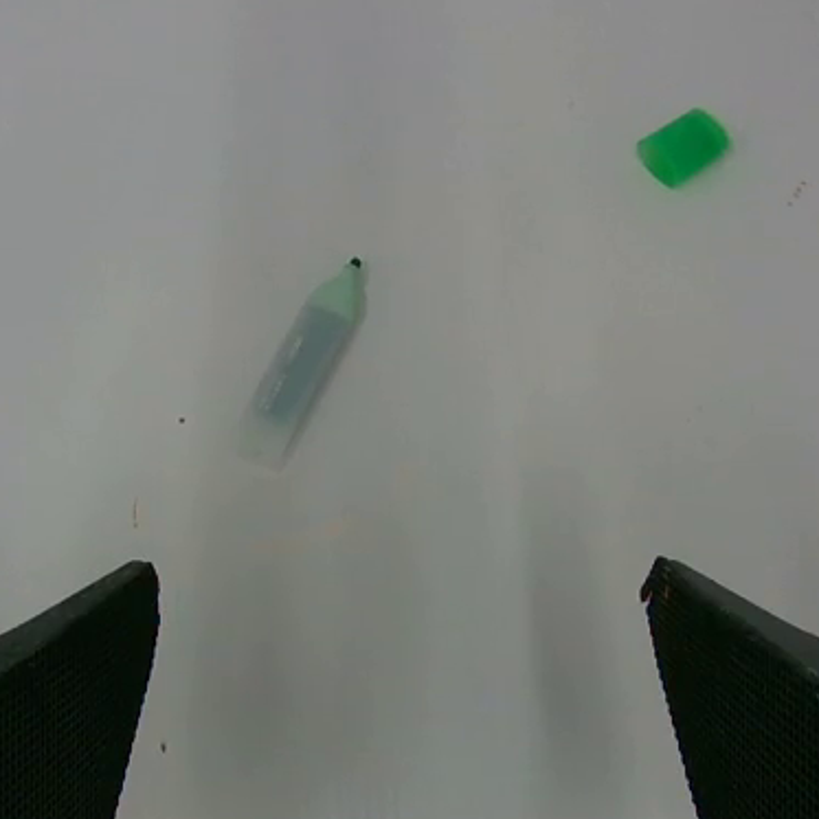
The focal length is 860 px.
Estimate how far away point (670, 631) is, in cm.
13.9
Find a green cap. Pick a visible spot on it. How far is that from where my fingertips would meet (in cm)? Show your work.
Where the fingertips would meet: at (397, 588), depth ≈ 14.9 cm
Green cap: at (688, 141), depth ≈ 36.6 cm
Forward = object depth - fingertip depth = 36.6 - 14.9 = 21.7 cm
Right of the fingertips ≈ 12.2 cm
Down from the fingertips ≈ -16.1 cm
Total distance = √(forward² + right² + down²) = √(21.7² + 12.2² + (-16.1)²) = 29.6 cm
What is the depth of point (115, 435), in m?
0.379
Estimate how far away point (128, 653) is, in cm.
13.6
